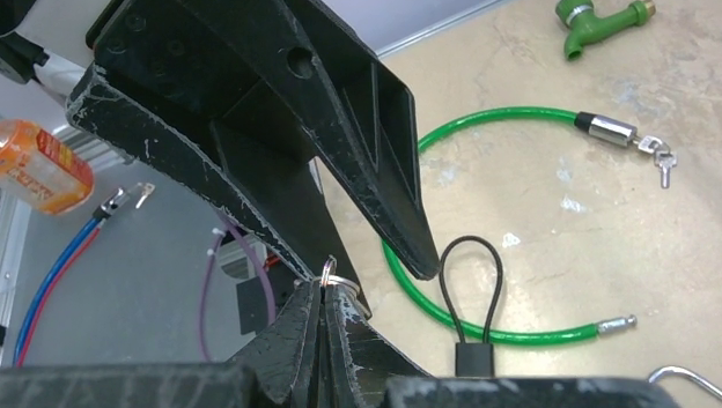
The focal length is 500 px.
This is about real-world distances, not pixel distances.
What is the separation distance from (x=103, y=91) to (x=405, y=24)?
26.79 inches

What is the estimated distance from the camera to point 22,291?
71.5cm

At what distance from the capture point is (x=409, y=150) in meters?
0.194

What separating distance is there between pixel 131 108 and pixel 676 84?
0.570 metres

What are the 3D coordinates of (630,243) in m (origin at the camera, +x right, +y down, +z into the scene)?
(0.248, 0.036, 0.477)

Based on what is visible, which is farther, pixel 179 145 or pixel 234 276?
pixel 234 276

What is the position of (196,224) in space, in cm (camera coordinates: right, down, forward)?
(-22.3, 2.8, 66.6)

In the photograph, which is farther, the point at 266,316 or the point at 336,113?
the point at 266,316

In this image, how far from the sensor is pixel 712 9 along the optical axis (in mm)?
581

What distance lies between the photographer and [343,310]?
0.113 metres

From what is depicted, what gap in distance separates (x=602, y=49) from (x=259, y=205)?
0.566 metres

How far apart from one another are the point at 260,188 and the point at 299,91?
0.138 ft

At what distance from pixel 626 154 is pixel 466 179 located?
160 mm

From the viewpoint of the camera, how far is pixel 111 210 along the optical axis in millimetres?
727

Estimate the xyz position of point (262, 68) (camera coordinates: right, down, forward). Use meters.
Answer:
(-0.030, -0.041, 0.150)

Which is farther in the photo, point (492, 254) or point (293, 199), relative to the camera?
point (492, 254)

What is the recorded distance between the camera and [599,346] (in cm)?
44.0

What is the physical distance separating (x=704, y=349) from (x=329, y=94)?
0.415 meters

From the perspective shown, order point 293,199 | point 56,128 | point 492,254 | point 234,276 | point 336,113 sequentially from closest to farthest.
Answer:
point 336,113 < point 293,199 < point 492,254 < point 234,276 < point 56,128

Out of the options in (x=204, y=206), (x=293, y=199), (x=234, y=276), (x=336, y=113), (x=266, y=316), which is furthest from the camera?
(x=204, y=206)

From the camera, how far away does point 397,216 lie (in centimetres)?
16.2

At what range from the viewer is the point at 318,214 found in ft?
0.666

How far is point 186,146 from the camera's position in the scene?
16.6 centimetres
